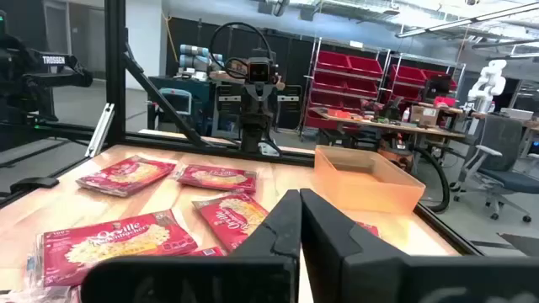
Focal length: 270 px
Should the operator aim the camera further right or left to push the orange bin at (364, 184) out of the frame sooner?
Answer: left
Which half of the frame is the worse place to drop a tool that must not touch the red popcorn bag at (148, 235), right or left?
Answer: left
